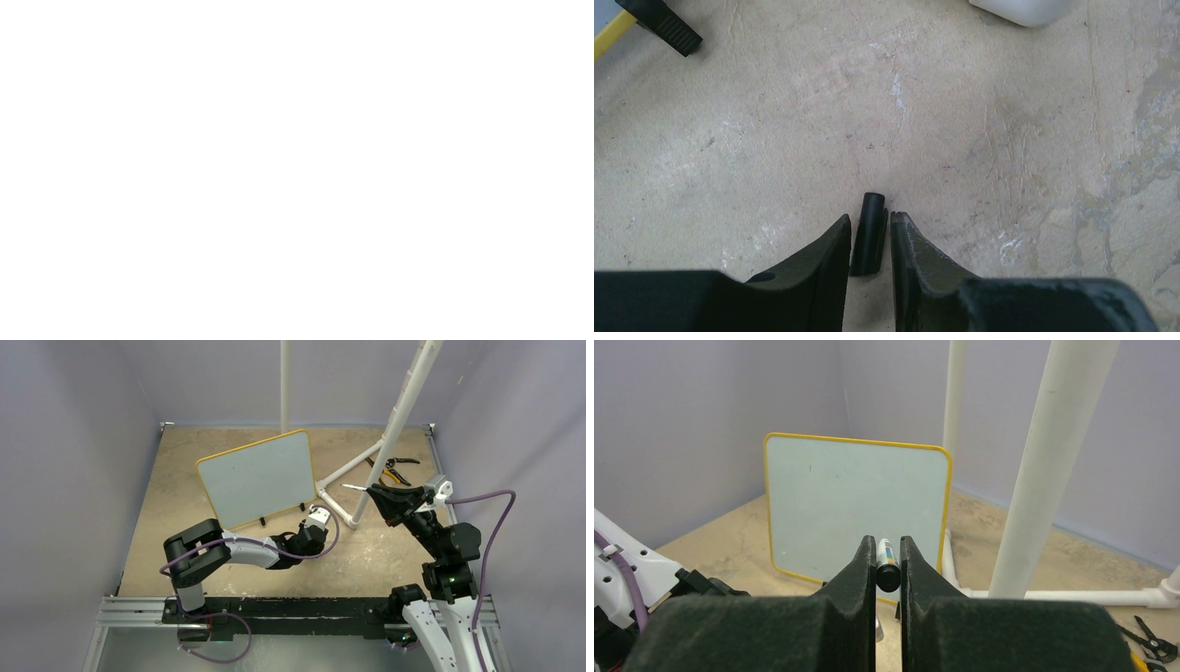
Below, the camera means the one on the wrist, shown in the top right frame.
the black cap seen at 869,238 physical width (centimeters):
1.5
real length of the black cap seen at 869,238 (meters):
0.042
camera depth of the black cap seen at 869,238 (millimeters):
148
